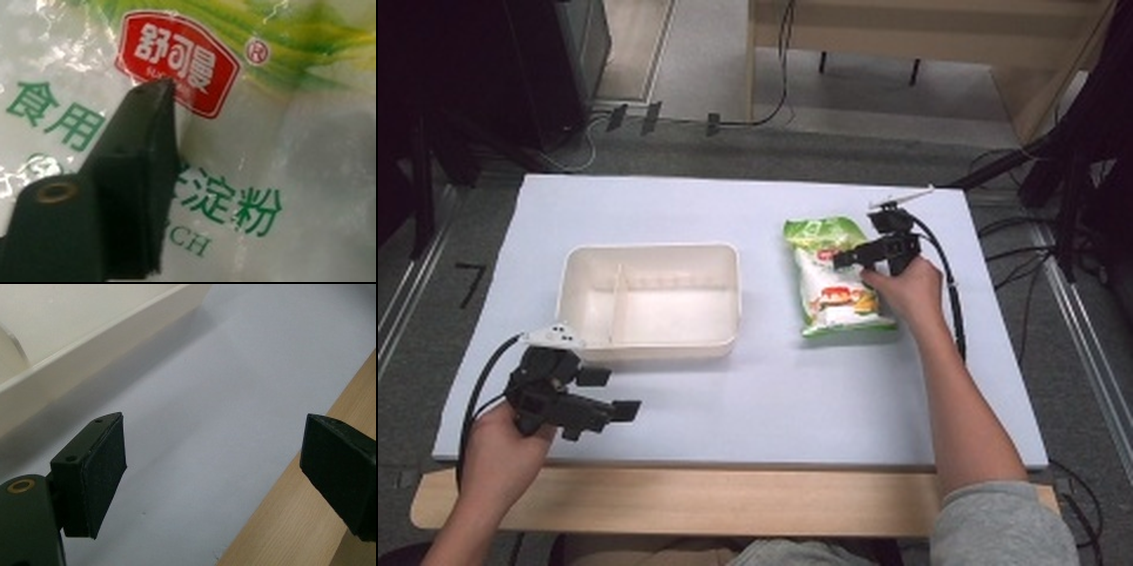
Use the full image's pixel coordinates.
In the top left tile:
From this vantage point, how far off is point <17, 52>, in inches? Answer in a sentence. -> The distance from the camera to point <17, 52> is 4.6in.
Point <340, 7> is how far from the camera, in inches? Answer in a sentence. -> The estimated depth of point <340, 7> from the camera is 3.6in.
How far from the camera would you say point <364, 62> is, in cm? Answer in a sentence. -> Seen from the camera, point <364, 62> lies at a depth of 8.7cm.
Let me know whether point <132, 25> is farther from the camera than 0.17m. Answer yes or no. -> No.
